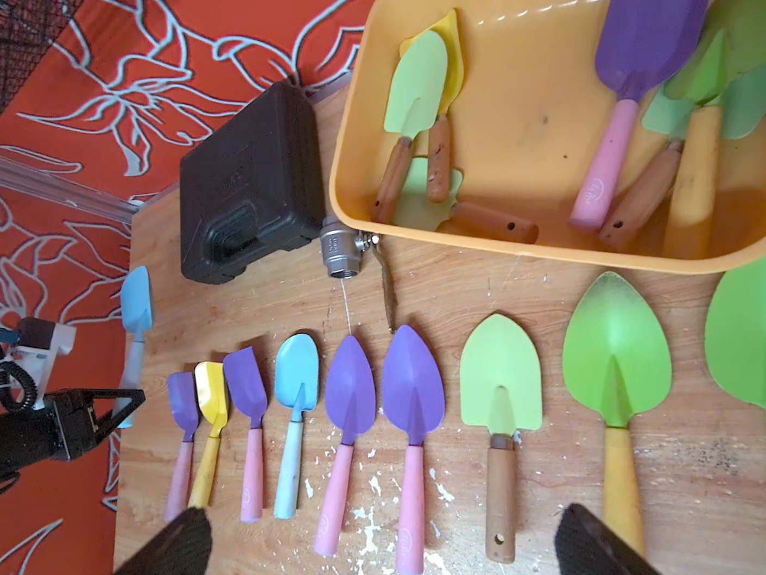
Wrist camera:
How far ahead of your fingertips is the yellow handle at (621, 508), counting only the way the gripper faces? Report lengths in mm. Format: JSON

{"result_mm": 112}

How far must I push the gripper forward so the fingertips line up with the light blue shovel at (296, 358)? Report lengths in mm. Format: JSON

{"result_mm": 327}

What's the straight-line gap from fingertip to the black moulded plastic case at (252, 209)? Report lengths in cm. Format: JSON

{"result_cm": 43.4}

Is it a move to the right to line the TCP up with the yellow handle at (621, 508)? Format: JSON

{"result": true}

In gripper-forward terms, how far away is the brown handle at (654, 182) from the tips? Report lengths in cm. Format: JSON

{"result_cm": 22.2}

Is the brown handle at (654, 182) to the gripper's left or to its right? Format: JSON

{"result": "right"}

